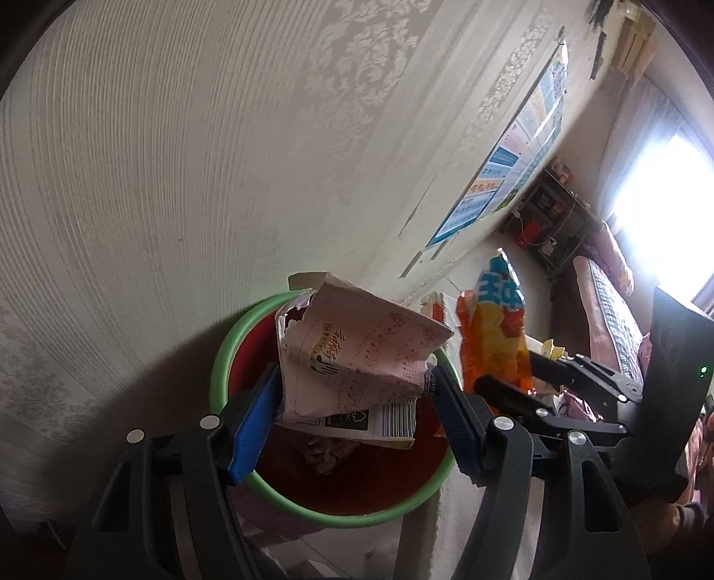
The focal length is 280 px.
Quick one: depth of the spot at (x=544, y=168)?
1698 mm

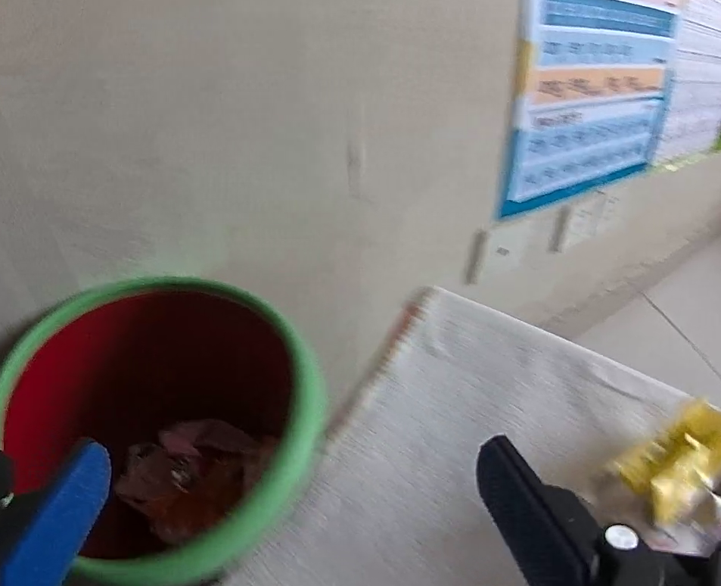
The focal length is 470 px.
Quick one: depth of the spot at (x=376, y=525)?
249 mm

